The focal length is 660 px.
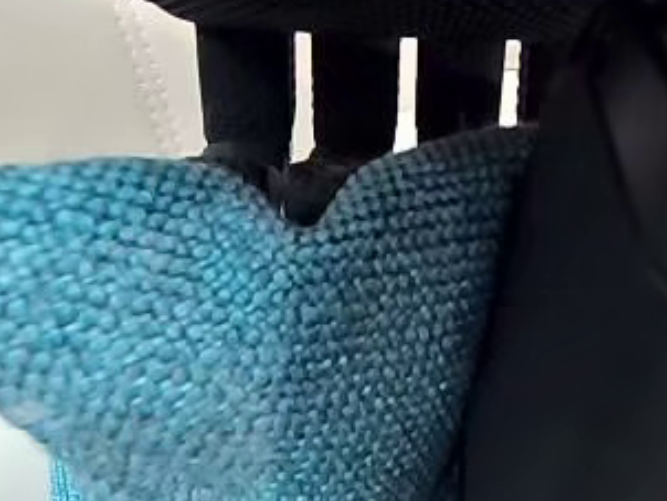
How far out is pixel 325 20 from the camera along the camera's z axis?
0.077 m

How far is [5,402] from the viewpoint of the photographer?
56mm

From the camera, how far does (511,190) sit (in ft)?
0.202

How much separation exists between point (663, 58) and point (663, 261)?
15mm

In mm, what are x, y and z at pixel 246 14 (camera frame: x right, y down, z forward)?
(-10, -28, 77)

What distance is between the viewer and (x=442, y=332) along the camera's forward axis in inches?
2.46

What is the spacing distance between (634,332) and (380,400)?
24mm

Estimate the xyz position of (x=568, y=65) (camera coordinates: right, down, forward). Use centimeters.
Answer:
(2.0, -1.6, 5.4)

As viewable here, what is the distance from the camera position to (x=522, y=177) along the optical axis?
6.1 cm

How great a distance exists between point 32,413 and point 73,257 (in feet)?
0.041

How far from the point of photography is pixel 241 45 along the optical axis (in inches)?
4.15

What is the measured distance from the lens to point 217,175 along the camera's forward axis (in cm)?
5.7

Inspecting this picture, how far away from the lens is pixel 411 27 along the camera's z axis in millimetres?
75

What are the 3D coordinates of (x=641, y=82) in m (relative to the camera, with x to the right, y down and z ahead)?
(0.023, -0.013, 0.046)

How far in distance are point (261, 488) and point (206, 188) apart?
1.07 inches

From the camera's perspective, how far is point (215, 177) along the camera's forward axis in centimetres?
5.7

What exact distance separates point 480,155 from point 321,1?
25mm
